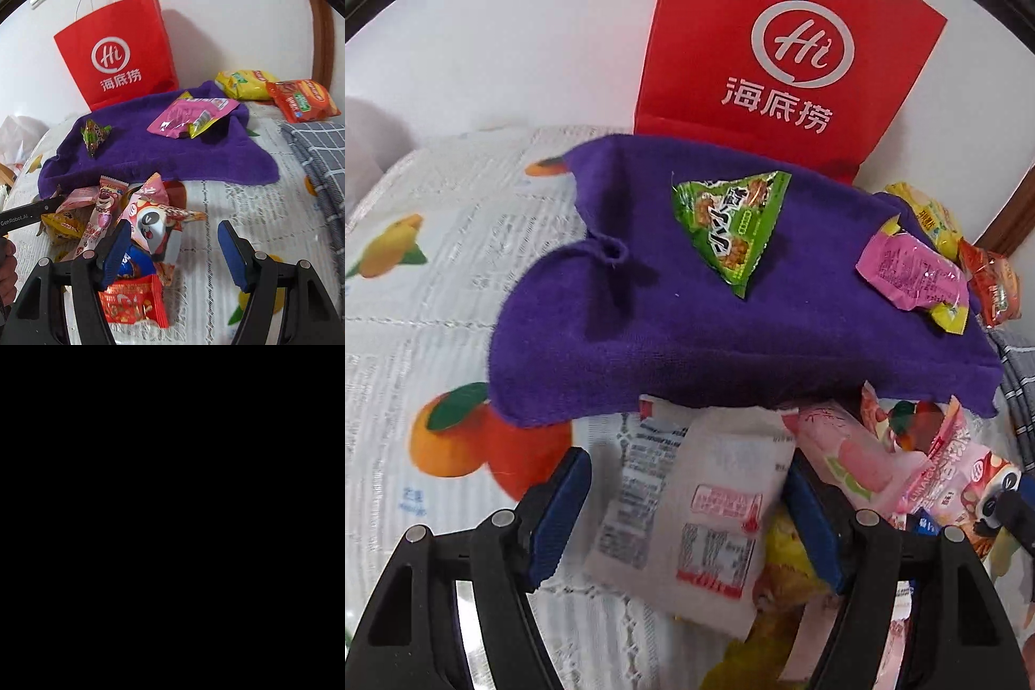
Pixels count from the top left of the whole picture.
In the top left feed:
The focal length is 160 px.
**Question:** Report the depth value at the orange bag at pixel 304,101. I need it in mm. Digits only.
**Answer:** 221

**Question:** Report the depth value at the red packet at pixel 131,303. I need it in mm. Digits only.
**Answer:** 104

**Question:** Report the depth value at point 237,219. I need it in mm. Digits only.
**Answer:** 161

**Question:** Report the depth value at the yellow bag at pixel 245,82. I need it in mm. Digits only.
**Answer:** 289

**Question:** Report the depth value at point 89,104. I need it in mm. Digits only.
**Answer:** 355

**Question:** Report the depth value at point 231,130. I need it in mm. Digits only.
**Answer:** 217

